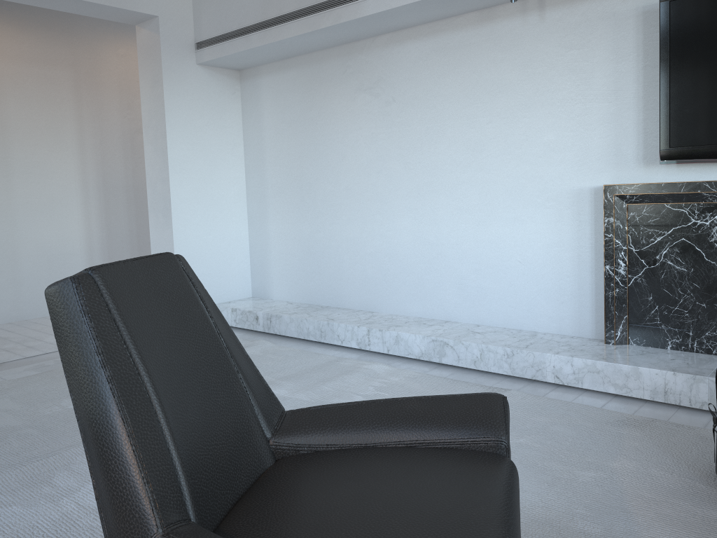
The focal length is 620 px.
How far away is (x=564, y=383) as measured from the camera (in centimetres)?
283

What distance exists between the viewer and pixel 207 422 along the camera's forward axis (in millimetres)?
1201

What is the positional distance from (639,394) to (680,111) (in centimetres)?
122

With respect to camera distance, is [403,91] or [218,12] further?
[218,12]

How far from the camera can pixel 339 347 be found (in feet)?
12.3

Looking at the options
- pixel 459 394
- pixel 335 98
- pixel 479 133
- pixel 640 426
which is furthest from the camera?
pixel 335 98

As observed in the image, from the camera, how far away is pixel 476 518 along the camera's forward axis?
1062 millimetres

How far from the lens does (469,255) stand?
3.54 m

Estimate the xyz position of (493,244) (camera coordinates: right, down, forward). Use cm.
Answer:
(75, 0, 344)

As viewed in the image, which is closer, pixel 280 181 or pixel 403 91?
pixel 403 91

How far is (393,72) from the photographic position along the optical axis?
3.77m

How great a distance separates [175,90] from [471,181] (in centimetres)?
219

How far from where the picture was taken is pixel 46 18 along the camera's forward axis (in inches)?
204

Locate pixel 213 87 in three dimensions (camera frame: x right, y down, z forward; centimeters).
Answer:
(-106, -115, 454)

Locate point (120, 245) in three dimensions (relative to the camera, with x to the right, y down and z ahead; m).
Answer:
(-2.19, 0.01, 5.71)

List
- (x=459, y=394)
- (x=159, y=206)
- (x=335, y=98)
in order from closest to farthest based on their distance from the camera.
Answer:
(x=459, y=394), (x=335, y=98), (x=159, y=206)

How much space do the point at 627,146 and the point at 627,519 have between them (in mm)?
1797

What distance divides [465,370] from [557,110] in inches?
55.1

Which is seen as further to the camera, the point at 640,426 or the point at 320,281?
the point at 320,281

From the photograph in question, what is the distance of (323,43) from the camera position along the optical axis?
398cm

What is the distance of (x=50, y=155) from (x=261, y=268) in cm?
213

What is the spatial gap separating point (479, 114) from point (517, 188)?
0.46 metres

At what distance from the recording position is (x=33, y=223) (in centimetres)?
513
